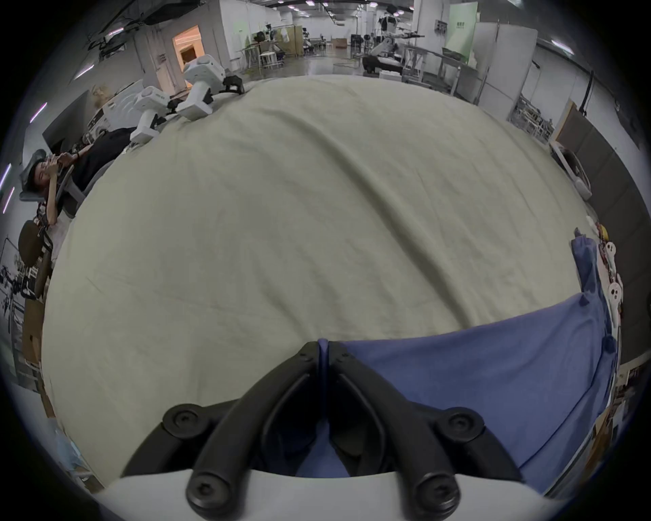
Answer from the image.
Input: Estimate the true distance between the spot at pixel (380, 171) and the spot at pixel (164, 176). Tell me briefly.
Output: I get 23.4 cm.
Input: Estimate the true distance between the spot at pixel (353, 118) and the spot at pixel (344, 138). Tell me briefly.
Output: I get 5.3 cm.
Input: Estimate the true distance between the spot at pixel (271, 386) and the spot at pixel (396, 172). Tell me briefly.
Output: I get 15.0 cm.
Input: From the camera's point of view, which is nearer: the spot at pixel (353, 118) or the spot at pixel (344, 138)? Tell me briefly.
Output: The spot at pixel (344, 138) is in front.
Input: Between the spot at pixel (164, 176) and the spot at pixel (396, 172), which is at greater depth? Tell me briefly.
Output: My answer is the spot at pixel (164, 176).
Input: Give me the depth of the spot at pixel (313, 140). Tell me briefly.
Output: Close to 14.6 cm.
